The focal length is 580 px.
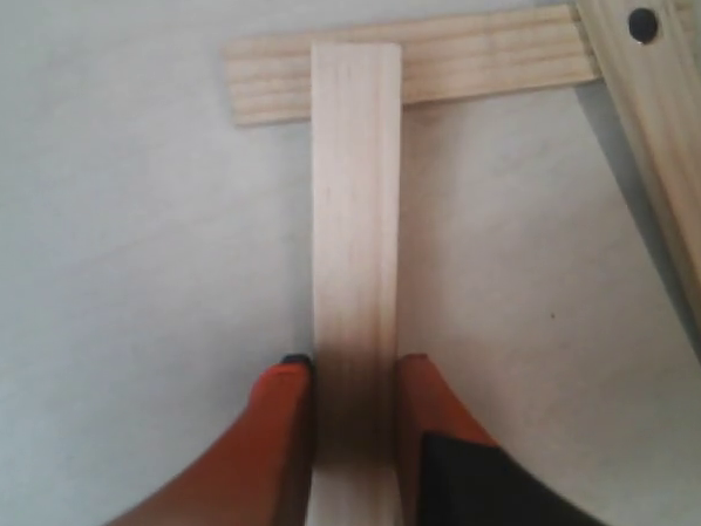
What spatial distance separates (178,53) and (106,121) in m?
0.022

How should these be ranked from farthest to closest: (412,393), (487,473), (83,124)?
(83,124) > (412,393) > (487,473)

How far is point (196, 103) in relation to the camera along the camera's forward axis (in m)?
0.127

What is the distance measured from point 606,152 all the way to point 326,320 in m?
0.079

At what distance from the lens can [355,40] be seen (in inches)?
4.87

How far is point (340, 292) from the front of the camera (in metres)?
0.113

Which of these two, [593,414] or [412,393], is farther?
[593,414]

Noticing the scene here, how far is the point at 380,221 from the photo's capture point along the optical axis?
4.39 inches

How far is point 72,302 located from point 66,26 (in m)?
0.059

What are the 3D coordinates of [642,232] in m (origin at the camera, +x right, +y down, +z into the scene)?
(0.070, -0.007, 0.139)

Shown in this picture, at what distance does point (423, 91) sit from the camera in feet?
0.413

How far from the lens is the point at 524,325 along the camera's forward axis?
0.446ft

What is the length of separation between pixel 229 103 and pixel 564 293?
89mm

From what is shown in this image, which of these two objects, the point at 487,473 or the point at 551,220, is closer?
the point at 487,473

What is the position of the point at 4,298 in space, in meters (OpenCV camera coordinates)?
(-0.072, 0.007, 0.122)

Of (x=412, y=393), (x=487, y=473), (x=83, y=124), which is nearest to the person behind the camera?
(x=487, y=473)

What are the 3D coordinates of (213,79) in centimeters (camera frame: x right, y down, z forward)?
(-3.0, -4.1, 12.8)

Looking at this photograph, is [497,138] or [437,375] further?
[497,138]

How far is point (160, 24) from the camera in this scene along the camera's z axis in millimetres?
126

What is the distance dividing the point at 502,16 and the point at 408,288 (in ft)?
0.211

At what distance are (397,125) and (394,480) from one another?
0.064m

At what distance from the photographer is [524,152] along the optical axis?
5.34 inches

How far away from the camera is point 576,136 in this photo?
13.7cm
